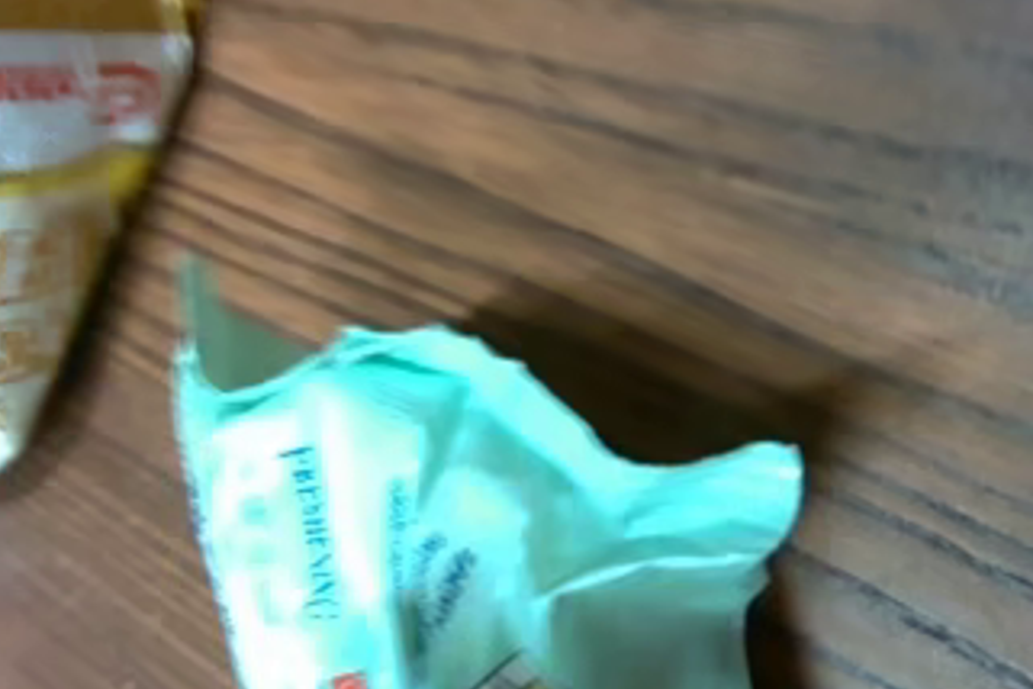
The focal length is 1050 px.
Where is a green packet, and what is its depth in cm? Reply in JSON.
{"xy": [490, 584], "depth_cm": 9.9}
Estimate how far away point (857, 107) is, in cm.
10.0
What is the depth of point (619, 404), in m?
0.122
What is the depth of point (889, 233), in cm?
10.1
